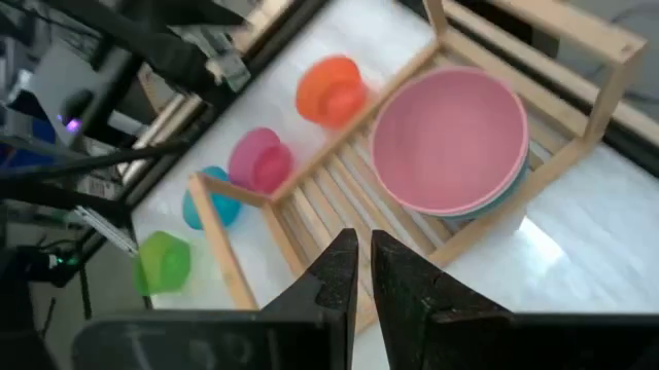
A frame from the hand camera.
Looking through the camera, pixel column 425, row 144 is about 37.1 cm away.
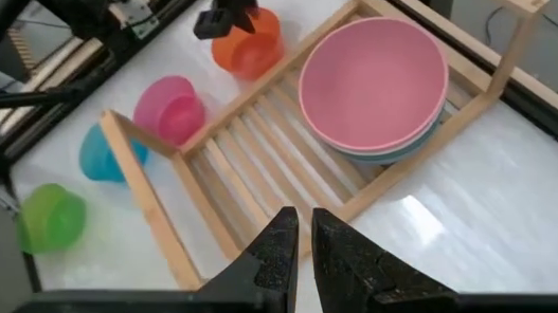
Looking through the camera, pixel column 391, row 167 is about 43.6 cm away.
